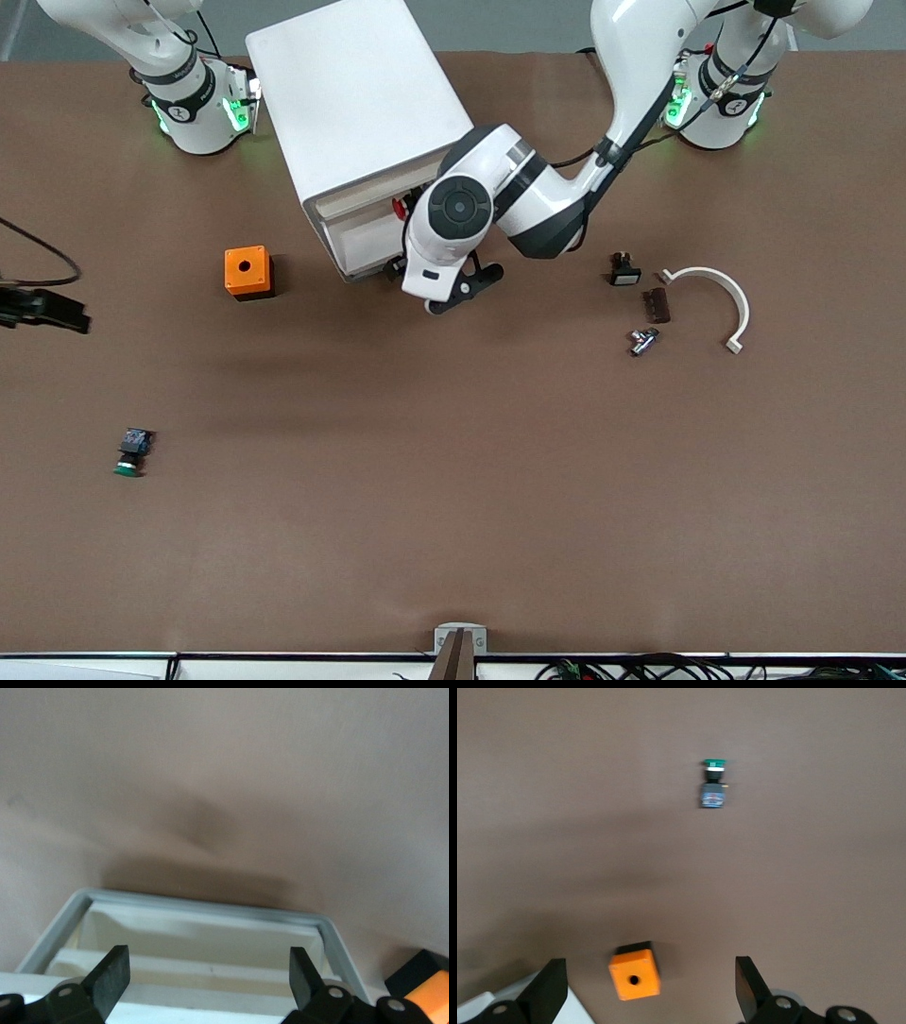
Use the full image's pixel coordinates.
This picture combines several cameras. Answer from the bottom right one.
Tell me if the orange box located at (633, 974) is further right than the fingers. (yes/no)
No.

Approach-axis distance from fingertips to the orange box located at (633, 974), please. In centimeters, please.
33.6 centimeters.

